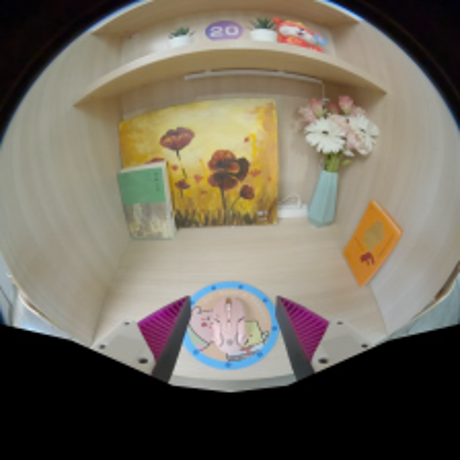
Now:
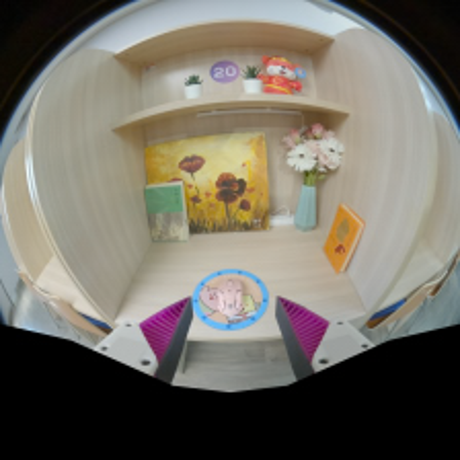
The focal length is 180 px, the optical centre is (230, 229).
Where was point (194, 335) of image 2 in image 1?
[182, 375]
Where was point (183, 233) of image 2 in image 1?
[167, 228]
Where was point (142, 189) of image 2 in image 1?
[116, 175]
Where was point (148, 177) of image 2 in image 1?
[124, 159]
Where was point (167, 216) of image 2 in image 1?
[146, 207]
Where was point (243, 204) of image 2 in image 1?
[244, 191]
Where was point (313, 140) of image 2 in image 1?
[339, 115]
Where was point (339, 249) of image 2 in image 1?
[367, 258]
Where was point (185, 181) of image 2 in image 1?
[169, 162]
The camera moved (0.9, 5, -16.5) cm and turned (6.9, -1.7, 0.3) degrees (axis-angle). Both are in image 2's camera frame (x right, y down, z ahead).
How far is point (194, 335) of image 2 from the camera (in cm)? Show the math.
Match in image 1: (182, 375)
Lens distortion: too large to triangulate
Depth ≈ 38.7 cm
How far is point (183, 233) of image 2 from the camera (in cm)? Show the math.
Match in image 1: (167, 228)
Lens distortion: small
Corrected for the turn = (167, 228) rotated by (-6.9, 1.7, -0.3) degrees = (173, 250)
Parallax in y = 250 - 233 = 17 px
Pixels from centre = 250 - 229 = 21 px
Depth = (focal length * move down - pixels from centre * move ahead) / parallax = (180 * 5 - 21 * (-16.5)) / 17 = (900 - (-346.5)) / 17 = 1246.5 / 17 = 73.3 cm
